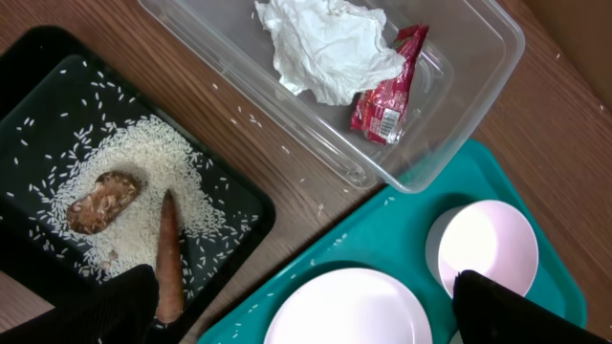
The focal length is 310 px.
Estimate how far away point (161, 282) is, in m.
0.29
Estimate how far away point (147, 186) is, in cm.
30.7
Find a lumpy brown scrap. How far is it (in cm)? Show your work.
Position in the image: (94, 210)
Endpoints: (74, 230), (129, 175)
Apparent size = √((129 - 74)² + (230 - 175)²) = 78 px
Actual size ≈ 6.8 cm
Distance = focal length × actual size / apparent size = 310 × 6.8 / 78 = 27.0 cm
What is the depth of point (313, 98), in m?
0.34
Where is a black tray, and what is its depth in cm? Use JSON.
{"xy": [48, 52], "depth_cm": 28.7}
